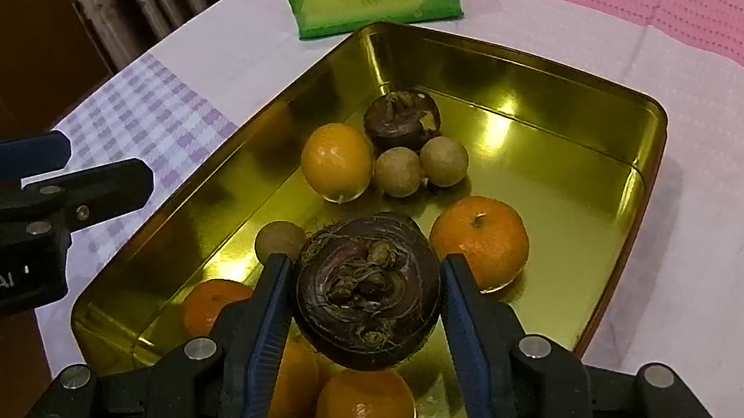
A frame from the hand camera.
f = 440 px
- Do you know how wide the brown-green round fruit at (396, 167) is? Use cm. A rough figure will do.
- About 2 cm across.
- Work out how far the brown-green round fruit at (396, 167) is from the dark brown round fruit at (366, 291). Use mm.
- Around 109 mm.
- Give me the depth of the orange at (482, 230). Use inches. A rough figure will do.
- Somewhere near 6 in.
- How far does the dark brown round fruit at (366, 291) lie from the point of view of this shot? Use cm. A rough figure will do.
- 10 cm from the camera.
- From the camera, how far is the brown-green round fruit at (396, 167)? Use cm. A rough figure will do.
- Estimated at 21 cm.
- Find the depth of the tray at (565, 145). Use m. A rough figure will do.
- The depth is 0.22 m.
